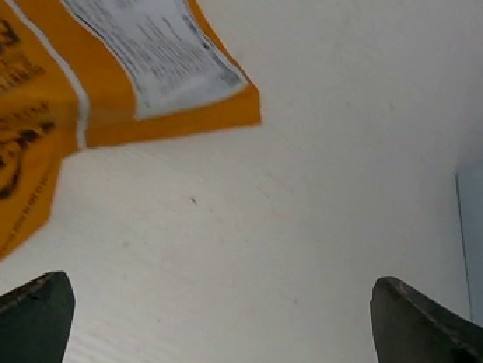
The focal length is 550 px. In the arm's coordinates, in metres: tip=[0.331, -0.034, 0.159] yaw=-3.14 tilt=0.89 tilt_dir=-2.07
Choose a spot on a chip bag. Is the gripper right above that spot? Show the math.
Chip bag: at (7, 27)
Where the gripper would land: (82, 227)
Gap right in the picture ≈ -0.038 m
Gap up in the picture ≈ 0.081 m
Picture right, in the arm's axes = (cos(yaw), sin(yaw)) = (cos(-3.14), sin(-3.14)) = (-1.000, -0.002)
Picture up, in the arm's axes = (-sin(yaw), cos(yaw)) = (0.002, -1.000)
Move = gap right × picture right + gap up × picture up = -0.038 × (-1.000, -0.002) + 0.081 × (0.002, -1.000) = (0.038, -0.081) m
New position = tip + move = (0.331, -0.034) + (0.038, -0.081) = (0.369, -0.115) m
Distance to move = √(0.038² + (-0.081)²) = 0.089 m
Lined up (within 0.02 m)? 0.089 ≥ 0.02, so no
